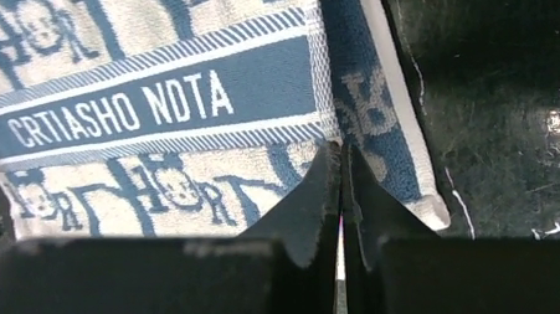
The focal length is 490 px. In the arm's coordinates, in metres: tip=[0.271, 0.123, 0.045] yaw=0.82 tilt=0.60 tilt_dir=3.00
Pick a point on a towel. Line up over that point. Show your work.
Towel: pixel (140, 87)
Spot straight below the gripper: (373, 114)
Offset right in the image ≈ -0.101 m
Offset up in the image ≈ -0.001 m
Image right, in the arm's axes = (cos(yaw), sin(yaw)) = (cos(0.82), sin(0.82)) = (0.682, 0.731)
Image up, in the arm's axes = (-sin(yaw), cos(yaw)) = (-0.731, 0.682)
Move = offset right · image right + offset up · image up = -0.101 · (0.682, 0.731) + (-0.001) · (-0.731, 0.682) = (-0.068, -0.075) m
Target = tip + move = (0.271, 0.123) + (-0.068, -0.075) = (0.203, 0.048) m
Length of the move = √((-0.068)² + (-0.075)²) = 0.101 m
Lined up before moving (within 0.02 m)? 0.101 ≥ 0.02, so no
